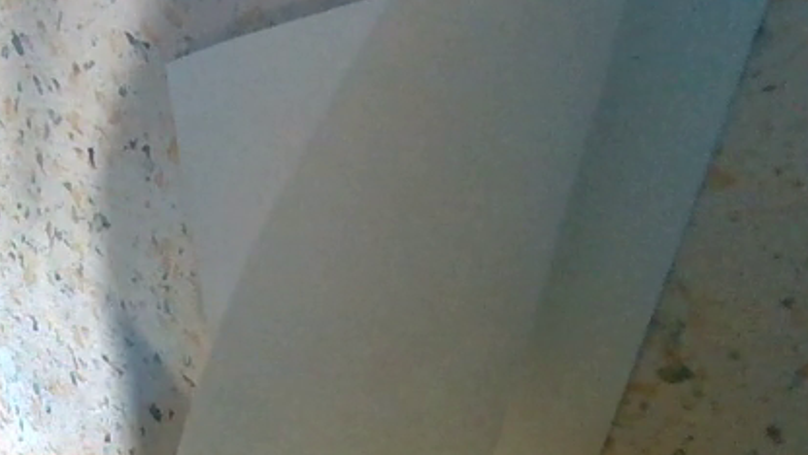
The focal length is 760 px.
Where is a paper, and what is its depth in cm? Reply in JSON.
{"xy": [342, 432], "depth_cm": 8.8}
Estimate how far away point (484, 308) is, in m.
0.079
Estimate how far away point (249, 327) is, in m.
0.093
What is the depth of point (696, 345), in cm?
7.1
